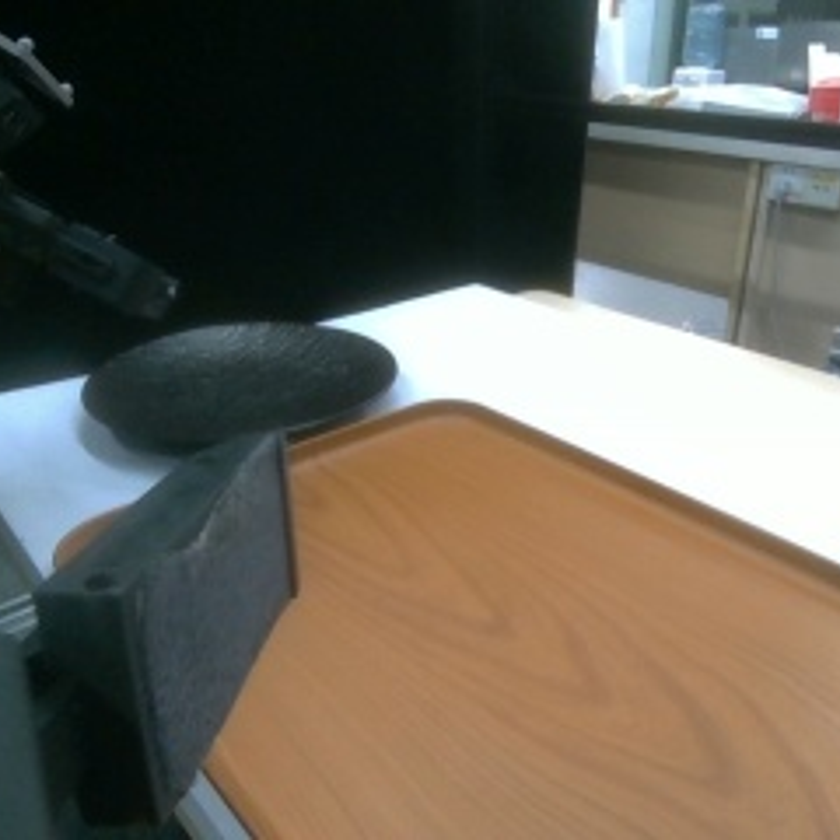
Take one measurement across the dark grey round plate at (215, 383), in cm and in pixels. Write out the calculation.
Real span: about 20.2 cm
Edges: (87, 406), (391, 356)
Span in pixels = sqrt((391 - 87)^2 + (406 - 356)^2) = 308 px
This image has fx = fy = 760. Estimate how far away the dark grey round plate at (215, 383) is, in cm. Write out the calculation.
Depth = focal length * real span / span in pixels = 760 * 20.2 / 308 = 49.8 cm
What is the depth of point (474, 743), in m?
0.272
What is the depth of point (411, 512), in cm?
40.6
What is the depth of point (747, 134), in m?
1.205
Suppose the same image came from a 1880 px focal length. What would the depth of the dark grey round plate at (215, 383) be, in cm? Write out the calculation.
Depth = focal length * real span / span in pixels = 1880 * 20.2 / 308 = 123.3 cm
